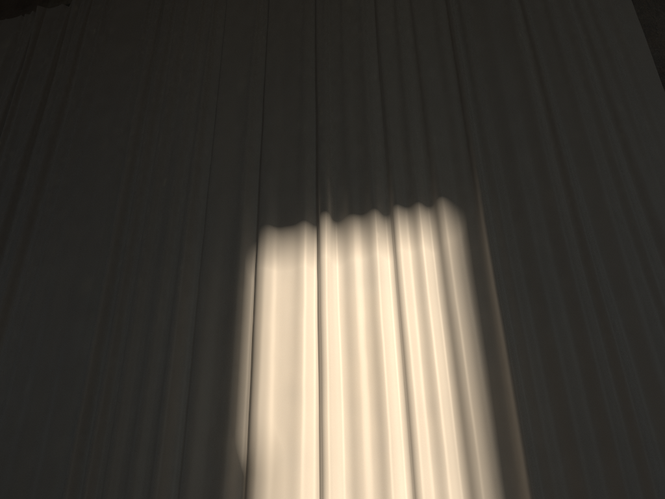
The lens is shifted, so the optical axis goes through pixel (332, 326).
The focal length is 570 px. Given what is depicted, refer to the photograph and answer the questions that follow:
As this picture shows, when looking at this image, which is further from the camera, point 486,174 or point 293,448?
point 486,174

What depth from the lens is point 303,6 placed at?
6401 millimetres

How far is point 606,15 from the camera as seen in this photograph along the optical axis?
5.29 metres

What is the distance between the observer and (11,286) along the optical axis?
5.68 metres

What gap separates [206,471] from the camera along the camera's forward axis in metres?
4.39

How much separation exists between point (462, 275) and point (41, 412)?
12.5ft

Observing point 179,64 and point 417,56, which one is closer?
point 417,56

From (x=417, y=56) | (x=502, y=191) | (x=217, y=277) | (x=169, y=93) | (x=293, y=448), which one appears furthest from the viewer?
(x=169, y=93)

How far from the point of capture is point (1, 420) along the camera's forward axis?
5.07 m

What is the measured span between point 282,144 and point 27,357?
314 cm

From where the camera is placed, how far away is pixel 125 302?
5286mm

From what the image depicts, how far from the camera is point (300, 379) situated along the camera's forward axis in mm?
4494

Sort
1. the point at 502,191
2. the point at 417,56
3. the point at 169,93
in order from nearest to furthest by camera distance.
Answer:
the point at 502,191 < the point at 417,56 < the point at 169,93

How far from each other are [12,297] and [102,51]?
3398mm

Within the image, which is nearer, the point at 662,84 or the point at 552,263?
the point at 552,263

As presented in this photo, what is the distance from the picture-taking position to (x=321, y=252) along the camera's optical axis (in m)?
4.89

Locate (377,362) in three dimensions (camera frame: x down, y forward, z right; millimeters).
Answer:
(278, 4392, 347)

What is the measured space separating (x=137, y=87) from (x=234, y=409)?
424 cm

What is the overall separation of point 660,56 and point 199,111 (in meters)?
4.46

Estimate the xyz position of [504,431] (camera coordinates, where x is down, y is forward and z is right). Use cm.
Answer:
(73, 398, 120)

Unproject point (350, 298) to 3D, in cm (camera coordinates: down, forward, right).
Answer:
(-23, 469, 15)

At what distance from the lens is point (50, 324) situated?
211 inches

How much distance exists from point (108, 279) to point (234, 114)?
2166 millimetres
